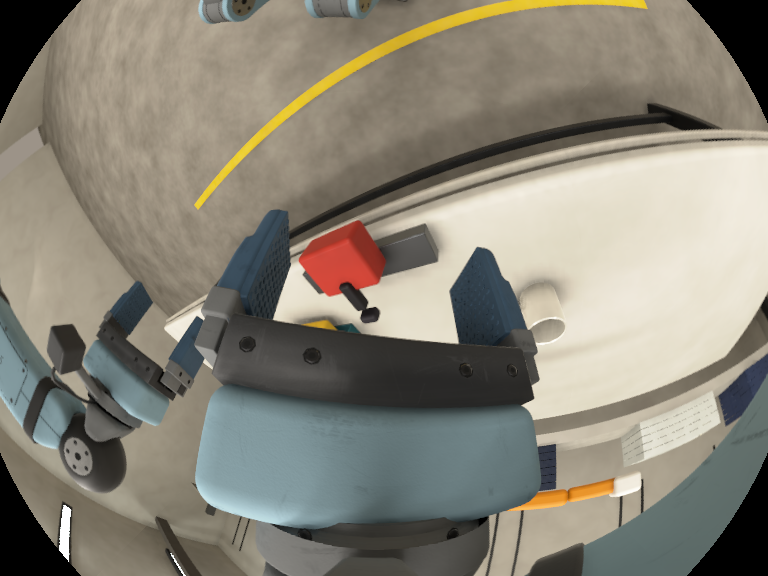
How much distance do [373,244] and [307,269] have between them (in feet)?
0.305

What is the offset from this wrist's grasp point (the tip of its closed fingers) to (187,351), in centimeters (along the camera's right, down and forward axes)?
(-17.0, 7.3, 3.9)

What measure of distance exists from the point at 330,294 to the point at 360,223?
0.358 ft

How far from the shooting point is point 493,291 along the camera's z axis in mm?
104

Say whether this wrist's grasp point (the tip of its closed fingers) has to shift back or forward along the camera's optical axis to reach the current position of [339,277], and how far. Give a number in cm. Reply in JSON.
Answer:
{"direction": "forward", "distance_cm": 19.0}

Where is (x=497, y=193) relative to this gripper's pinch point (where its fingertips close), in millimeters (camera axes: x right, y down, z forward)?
(143, -100, 146)

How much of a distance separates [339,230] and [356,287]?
0.077 meters

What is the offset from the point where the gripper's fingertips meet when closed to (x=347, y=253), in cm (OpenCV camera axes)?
(-4.0, -2.3, 15.9)

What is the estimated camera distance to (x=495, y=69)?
61.9cm

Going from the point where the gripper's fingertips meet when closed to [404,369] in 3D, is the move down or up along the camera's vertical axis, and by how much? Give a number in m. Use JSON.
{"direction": "down", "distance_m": 0.039}

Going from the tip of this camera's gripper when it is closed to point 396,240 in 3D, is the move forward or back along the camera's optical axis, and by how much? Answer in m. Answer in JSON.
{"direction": "forward", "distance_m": 0.196}

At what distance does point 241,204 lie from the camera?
1.301 m

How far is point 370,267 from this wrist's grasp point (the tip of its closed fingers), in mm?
174

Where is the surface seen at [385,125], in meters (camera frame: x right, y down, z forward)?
(0.006, -0.666, 0.885)

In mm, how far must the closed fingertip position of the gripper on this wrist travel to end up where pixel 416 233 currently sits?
195

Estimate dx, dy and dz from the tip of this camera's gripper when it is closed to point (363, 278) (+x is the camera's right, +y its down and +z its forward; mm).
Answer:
(-23, 6, 182)

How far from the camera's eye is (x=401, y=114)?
0.839 m

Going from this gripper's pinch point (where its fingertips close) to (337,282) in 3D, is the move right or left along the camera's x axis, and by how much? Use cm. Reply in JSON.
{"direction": "left", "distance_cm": 5.9}

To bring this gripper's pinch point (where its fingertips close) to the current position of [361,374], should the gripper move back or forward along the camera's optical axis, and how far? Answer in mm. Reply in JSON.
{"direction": "back", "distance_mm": 69}

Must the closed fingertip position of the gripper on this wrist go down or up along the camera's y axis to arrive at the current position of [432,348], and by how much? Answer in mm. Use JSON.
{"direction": "down", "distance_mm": 35}
